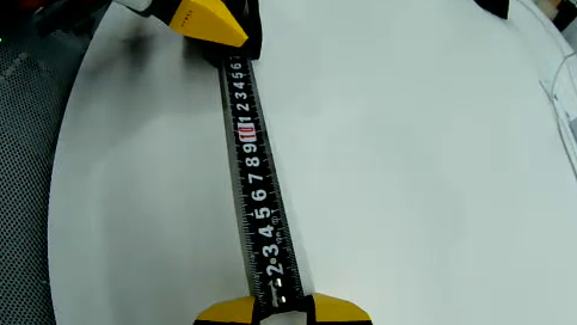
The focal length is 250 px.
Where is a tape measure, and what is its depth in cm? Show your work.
Pixel: (265, 237)
Edge pixels: (234, 189), (276, 180)
Span in pixels = sqrt((276 - 234)**2 + (189 - 180)**2) = 43 px
True span ~ 2.2 cm
Depth = focal length * true span / span in pixels = 250 * 2.2 / 43 = 12.8 cm
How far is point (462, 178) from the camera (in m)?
0.151
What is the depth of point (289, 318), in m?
0.123
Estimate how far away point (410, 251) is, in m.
0.136
